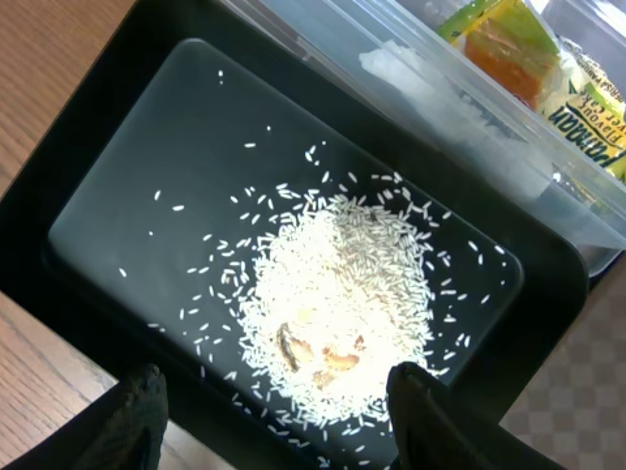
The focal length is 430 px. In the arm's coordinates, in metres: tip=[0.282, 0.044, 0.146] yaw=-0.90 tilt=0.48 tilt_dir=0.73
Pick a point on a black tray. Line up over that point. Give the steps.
Black tray: pixel (196, 116)
Spot straight below the gripper: (279, 301)
Offset right in the picture ≈ -0.051 m
Offset up in the picture ≈ 0.109 m
Picture right, in the arm's axes = (cos(yaw), sin(yaw)) = (cos(-0.90), sin(-0.90)) = (0.622, -0.783)
Picture up, in the arm's axes = (-sin(yaw), cos(yaw)) = (0.783, 0.622)
Move = offset right · picture right + offset up · picture up = -0.051 · (0.622, -0.783) + 0.109 · (0.783, 0.622) = (0.054, 0.108) m
Goal = tip + move = (0.282, 0.044) + (0.054, 0.108) = (0.336, 0.152) m
Length of the move = √(0.054² + 0.108²) = 0.121 m
Lined up to begin with (within 0.02 m)? 0.121 ≥ 0.02, so no
